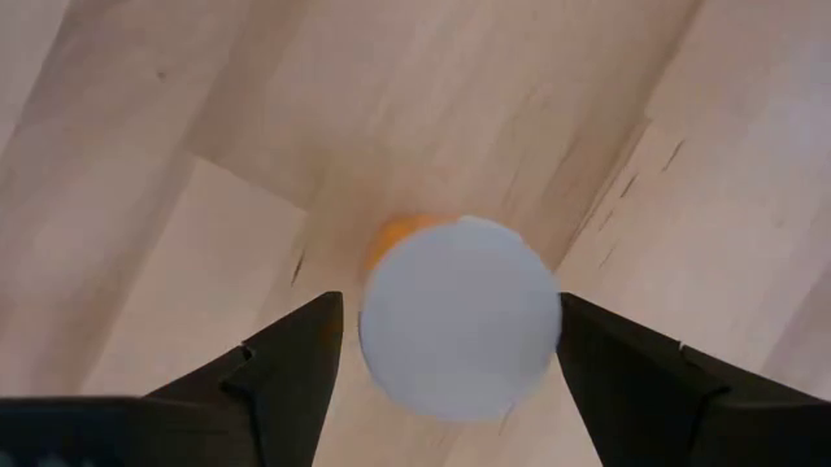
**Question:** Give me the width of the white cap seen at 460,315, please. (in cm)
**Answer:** I'd estimate 4.2 centimeters.

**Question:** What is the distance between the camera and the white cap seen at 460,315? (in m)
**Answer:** I'd say 0.085 meters.

